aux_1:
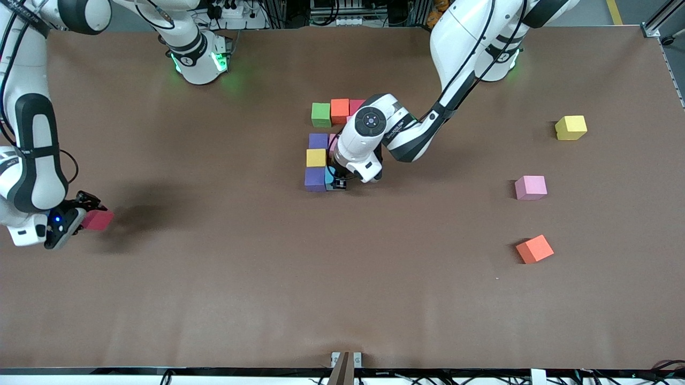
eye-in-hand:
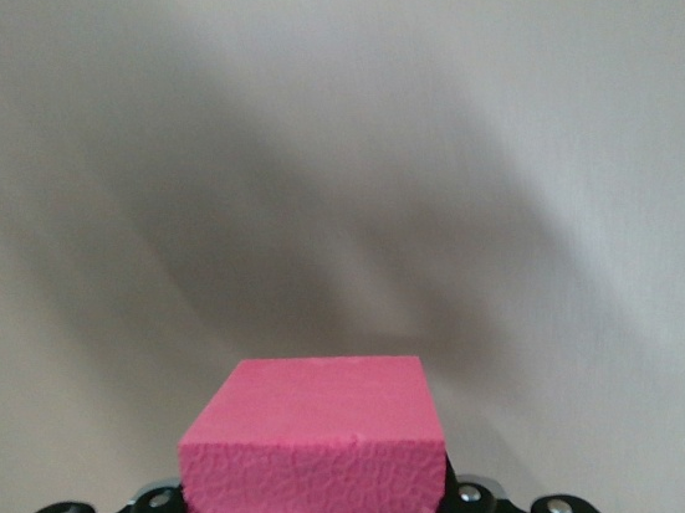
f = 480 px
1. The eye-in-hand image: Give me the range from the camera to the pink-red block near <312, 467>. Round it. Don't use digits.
ten centimetres
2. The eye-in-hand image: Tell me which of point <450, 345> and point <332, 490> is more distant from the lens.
point <450, 345>
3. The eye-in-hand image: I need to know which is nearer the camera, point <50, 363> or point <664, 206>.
point <664, 206>
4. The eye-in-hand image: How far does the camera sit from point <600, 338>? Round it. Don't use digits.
nineteen centimetres
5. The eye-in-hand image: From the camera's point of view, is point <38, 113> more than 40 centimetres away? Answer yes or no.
no
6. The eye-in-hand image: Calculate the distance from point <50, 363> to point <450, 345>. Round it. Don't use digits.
twenty-two centimetres
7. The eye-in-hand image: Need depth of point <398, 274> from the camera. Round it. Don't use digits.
twenty-one centimetres
